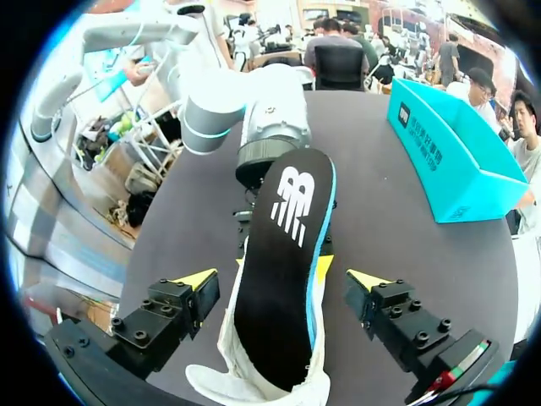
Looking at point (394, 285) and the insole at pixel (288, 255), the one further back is the insole at pixel (288, 255).
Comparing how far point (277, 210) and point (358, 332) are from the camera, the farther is point (358, 332).
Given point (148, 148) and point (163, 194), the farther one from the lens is point (148, 148).
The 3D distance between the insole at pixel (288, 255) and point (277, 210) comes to 3.4 cm.
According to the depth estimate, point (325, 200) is 11.5 cm from the camera.
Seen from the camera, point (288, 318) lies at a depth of 10.9 cm.
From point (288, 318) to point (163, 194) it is 43.5 cm.
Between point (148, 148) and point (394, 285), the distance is 213.7 cm.
